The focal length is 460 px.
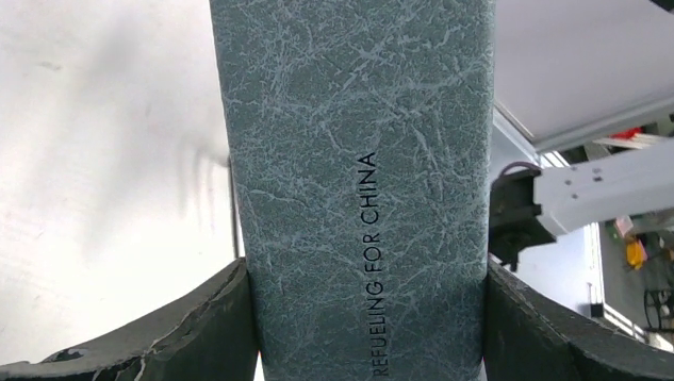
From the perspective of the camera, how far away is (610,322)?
2.427ft

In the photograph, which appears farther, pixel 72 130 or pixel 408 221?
pixel 72 130

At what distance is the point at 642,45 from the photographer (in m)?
0.649

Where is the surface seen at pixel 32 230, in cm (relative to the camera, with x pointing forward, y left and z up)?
(31.2, 19.5, -2.6)

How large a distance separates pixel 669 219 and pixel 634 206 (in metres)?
2.692

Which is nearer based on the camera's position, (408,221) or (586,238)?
(408,221)

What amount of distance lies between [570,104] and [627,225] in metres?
2.334

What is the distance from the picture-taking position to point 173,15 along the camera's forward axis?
0.433m

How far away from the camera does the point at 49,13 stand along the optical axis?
1.182ft

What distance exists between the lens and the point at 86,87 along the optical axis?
36.2 centimetres

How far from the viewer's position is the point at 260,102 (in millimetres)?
110

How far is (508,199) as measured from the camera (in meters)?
0.495

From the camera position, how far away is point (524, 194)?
48.5cm

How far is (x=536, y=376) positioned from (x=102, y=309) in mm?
314

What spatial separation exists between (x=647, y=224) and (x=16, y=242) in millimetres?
3083

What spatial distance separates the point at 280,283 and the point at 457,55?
71 millimetres

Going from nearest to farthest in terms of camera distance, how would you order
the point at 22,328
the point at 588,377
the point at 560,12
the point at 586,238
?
the point at 588,377 < the point at 22,328 < the point at 560,12 < the point at 586,238

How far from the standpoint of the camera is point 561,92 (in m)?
0.756

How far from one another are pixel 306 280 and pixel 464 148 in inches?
2.06

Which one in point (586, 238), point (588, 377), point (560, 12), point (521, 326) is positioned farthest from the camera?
point (586, 238)

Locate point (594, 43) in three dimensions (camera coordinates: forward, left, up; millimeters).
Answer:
(663, -384, 220)

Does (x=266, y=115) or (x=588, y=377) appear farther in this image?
(x=266, y=115)

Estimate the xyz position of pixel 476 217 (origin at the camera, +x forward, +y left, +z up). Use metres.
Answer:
(0.113, -0.035, -0.007)
